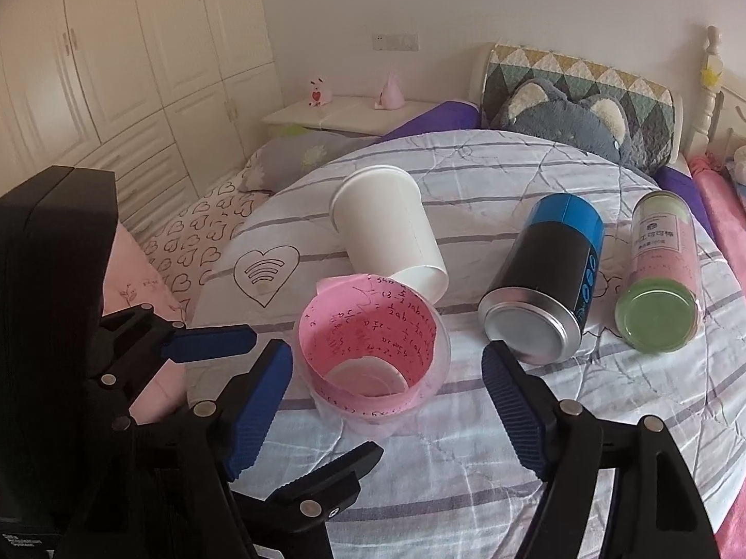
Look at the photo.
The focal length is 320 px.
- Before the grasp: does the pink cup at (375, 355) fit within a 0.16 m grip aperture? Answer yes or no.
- yes
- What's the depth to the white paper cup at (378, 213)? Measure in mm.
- 209 mm
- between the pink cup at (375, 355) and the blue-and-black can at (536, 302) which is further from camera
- the pink cup
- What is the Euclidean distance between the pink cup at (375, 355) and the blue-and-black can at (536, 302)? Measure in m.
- 0.092 m
